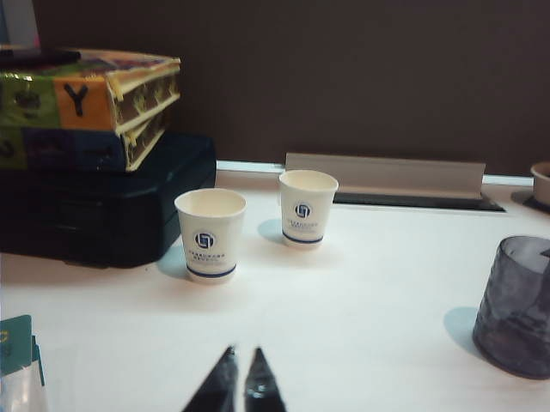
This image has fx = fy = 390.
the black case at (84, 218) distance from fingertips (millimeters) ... 376
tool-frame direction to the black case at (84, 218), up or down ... down
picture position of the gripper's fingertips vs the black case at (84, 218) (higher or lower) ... lower
